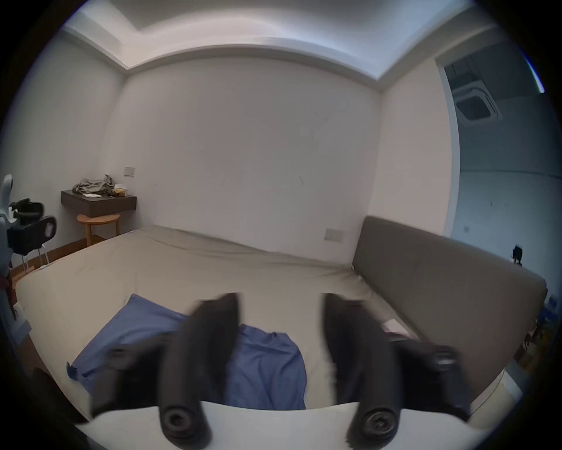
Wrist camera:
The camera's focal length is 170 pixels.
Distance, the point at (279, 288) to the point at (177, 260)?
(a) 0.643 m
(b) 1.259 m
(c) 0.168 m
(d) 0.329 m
(a)
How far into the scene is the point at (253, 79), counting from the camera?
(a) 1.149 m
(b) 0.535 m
(a)
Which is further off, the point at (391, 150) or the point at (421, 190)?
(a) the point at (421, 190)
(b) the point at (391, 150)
(b)
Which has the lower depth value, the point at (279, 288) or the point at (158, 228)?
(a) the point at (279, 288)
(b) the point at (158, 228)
(a)
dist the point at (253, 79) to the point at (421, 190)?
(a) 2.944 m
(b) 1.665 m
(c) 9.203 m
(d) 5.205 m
(b)
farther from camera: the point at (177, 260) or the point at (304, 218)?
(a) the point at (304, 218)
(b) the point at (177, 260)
(a)
